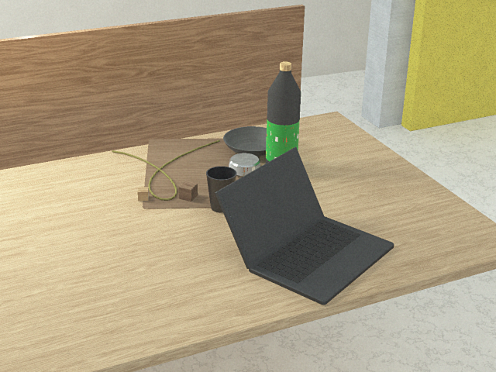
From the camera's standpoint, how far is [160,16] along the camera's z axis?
15.131 feet

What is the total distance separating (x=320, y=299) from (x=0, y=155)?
1252 mm

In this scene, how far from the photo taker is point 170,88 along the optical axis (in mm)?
2693

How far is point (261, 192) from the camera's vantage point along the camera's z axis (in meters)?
1.921

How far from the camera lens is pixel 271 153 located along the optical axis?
2.246 metres

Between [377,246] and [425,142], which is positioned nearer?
[377,246]

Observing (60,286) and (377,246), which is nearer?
(60,286)

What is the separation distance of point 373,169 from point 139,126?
81.7 centimetres

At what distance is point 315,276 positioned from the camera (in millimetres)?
1826

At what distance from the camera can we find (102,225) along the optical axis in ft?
6.646

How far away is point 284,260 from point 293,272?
0.054 meters

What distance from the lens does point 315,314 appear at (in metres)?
1.741

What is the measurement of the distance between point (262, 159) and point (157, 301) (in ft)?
2.392

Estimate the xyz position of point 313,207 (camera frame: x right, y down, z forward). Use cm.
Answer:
(16.1, 5.2, 203.9)

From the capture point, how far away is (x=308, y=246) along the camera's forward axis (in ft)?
6.334

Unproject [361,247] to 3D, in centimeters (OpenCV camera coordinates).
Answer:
(26.5, 14.4, 193.4)

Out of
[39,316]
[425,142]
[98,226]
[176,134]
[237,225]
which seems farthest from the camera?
[425,142]
